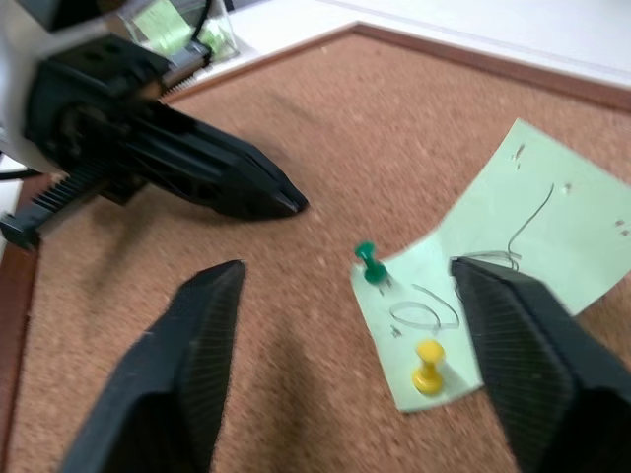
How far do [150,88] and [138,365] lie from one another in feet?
0.39

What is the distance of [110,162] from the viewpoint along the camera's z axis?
15.3 centimetres

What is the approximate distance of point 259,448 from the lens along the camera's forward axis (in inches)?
3.77

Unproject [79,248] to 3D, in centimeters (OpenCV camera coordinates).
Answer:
(-10.6, 0.5, 17.6)

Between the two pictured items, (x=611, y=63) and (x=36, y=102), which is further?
(x=611, y=63)

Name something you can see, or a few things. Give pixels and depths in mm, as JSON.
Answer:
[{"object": "green pushpin", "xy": [371, 265], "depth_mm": 122}, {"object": "green note", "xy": [503, 251], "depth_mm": 115}]

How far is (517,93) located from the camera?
0.20m

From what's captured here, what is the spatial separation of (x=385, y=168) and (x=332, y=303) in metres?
0.08

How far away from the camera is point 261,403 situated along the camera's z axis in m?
0.10

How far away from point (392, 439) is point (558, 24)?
1.060 ft

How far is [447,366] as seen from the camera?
0.331ft

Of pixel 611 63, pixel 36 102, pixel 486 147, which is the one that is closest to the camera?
pixel 36 102

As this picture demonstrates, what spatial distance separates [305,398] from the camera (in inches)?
4.06

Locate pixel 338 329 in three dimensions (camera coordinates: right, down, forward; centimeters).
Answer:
(0.8, 2.8, 11.7)

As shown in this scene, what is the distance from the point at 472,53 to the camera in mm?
242

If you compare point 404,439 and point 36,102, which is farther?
point 36,102

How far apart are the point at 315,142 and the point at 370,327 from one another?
0.383 ft

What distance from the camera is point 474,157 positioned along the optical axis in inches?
6.53
